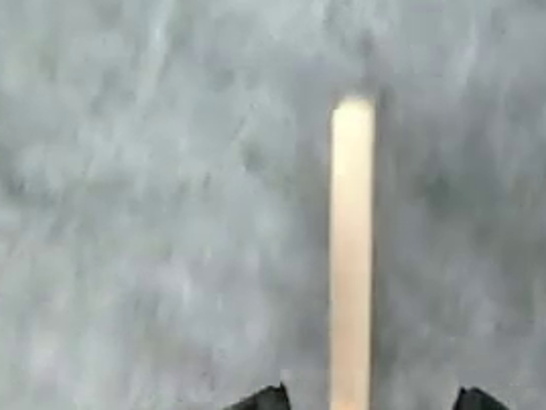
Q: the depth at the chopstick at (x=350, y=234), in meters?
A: about 0.135 meters
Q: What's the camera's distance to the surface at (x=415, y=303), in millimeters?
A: about 137 millimeters
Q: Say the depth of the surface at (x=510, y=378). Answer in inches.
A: about 5.4 inches
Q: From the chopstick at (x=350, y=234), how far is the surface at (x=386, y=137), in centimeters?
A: about 1.5 centimeters
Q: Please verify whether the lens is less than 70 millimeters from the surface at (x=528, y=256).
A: no
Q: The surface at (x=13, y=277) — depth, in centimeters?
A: about 14.0 centimeters
